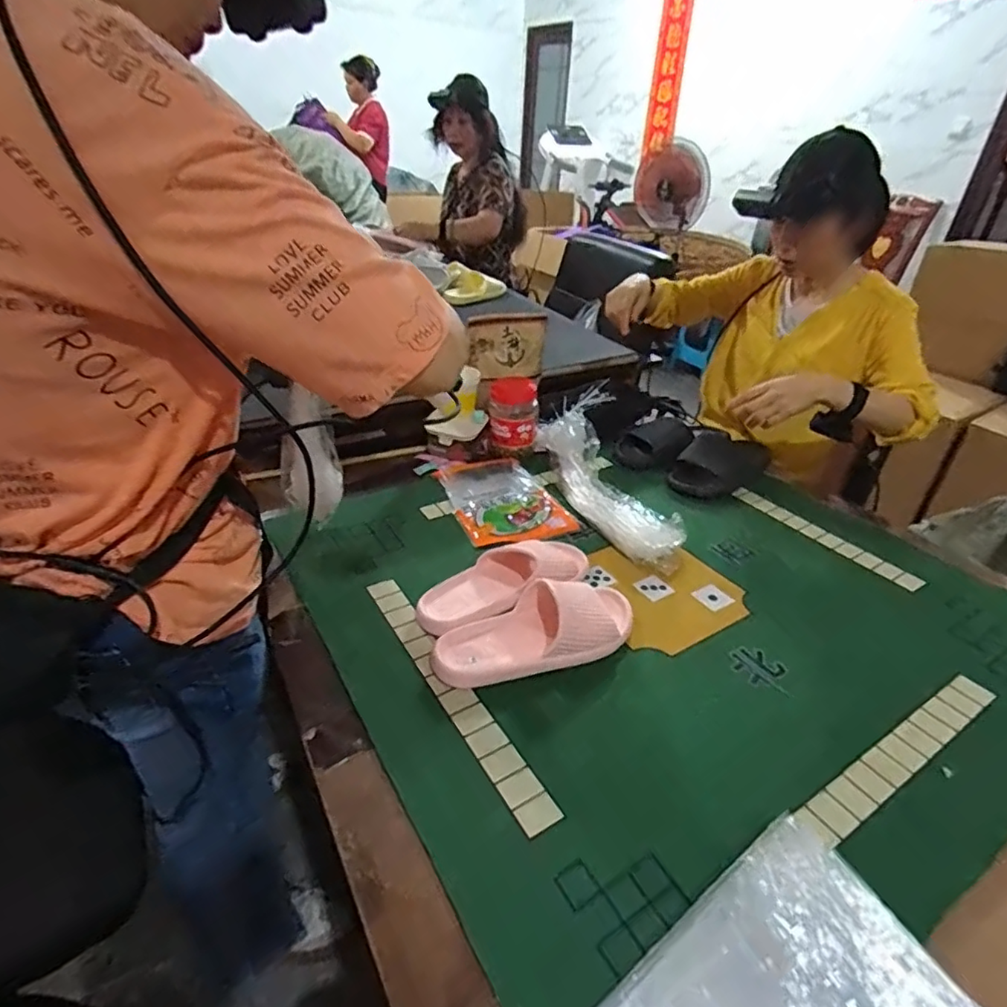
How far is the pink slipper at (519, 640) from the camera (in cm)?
73.2
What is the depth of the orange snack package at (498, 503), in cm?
103.5
